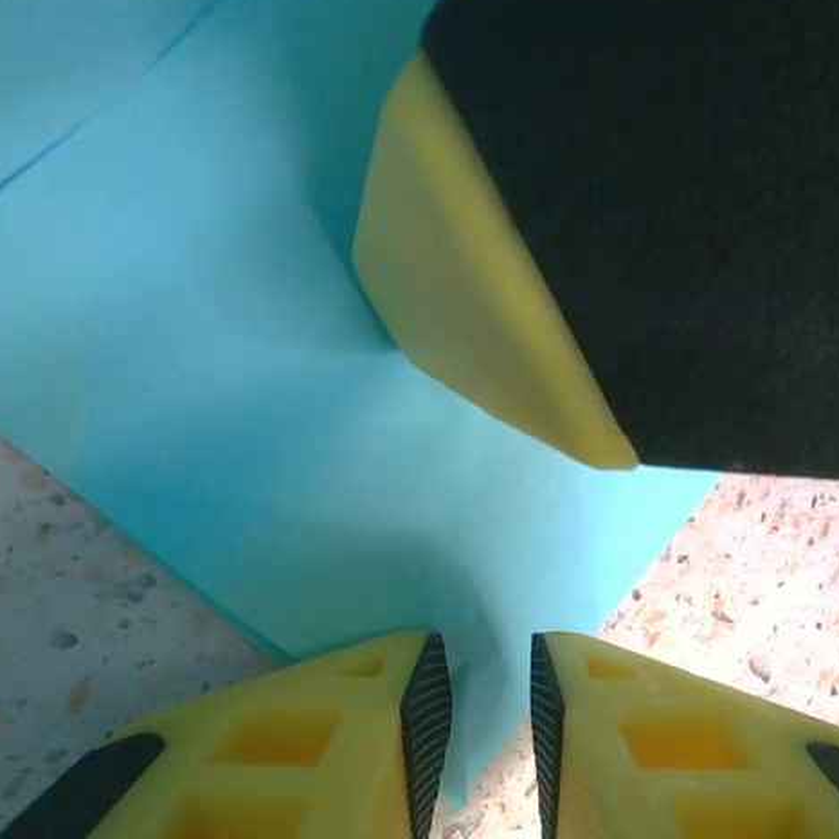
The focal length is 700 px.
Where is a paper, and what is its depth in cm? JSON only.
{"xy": [146, 312], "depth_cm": 7.7}
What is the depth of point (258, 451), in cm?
8.3
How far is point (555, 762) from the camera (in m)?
0.078
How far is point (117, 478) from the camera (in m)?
0.077
